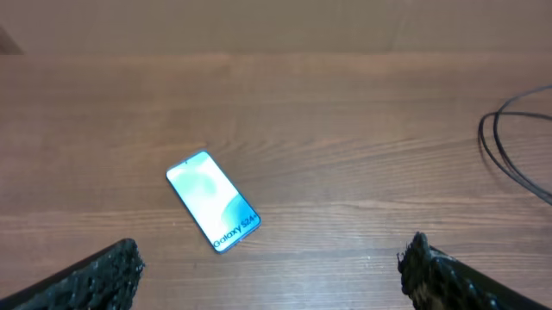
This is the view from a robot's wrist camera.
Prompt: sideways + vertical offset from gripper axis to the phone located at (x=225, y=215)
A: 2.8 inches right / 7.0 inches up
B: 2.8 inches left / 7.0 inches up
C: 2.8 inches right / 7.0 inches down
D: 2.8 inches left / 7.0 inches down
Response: D

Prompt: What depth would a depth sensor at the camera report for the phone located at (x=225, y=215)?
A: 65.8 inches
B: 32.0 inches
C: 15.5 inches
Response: C

